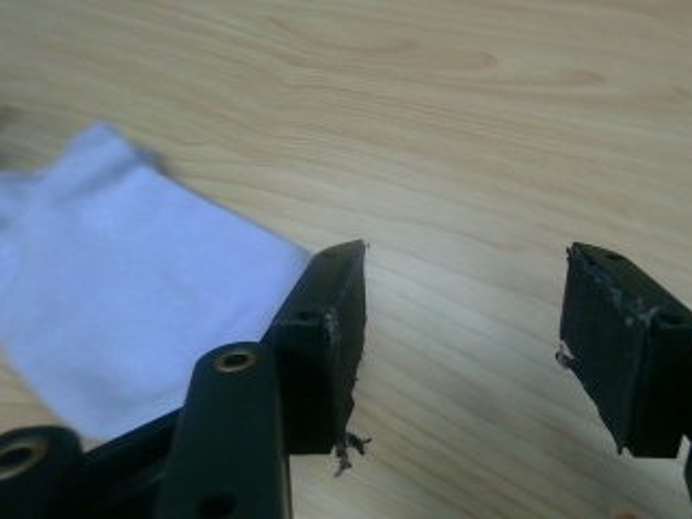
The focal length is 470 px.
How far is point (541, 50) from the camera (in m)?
0.220
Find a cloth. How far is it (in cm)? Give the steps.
Pixel: (122, 277)
Edge pixels: (31, 386), (163, 178)
Apparent size = √((163 - 31)² + (386 - 178)²) = 246 px
Actual size ≈ 9.2 cm
Distance = focal length · actual size / apparent size = 470 · 9.2 / 246 = 17.6 cm
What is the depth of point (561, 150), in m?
0.187
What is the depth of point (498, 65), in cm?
21.9
